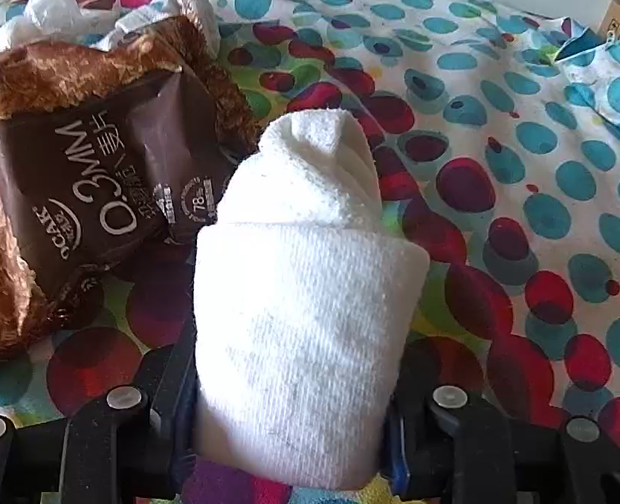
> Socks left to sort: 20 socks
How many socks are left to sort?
20 socks
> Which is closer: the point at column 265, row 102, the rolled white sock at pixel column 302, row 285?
the rolled white sock at pixel column 302, row 285
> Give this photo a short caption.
Rolled sock between gripper fingers
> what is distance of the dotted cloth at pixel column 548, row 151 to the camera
8.1 inches
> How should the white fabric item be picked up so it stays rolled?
Squeeze it gently from both sides
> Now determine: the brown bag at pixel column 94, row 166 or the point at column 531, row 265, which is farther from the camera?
the point at column 531, row 265
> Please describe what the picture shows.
A rolled white sock sits between black gripper fingers above a colourful dotted cloth, with a brown snack bag off to the left.
